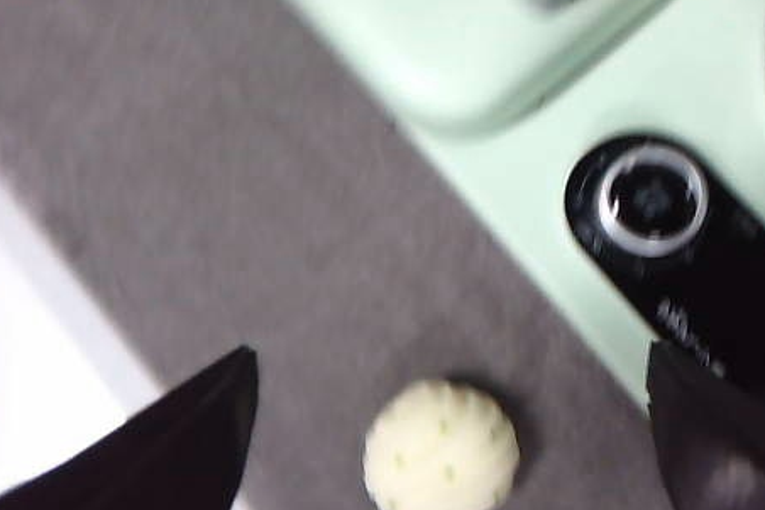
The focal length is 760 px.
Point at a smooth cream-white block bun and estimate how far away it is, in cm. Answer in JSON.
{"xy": [440, 451], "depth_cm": 27.0}
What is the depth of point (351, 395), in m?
0.307
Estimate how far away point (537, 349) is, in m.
0.304
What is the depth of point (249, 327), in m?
0.313
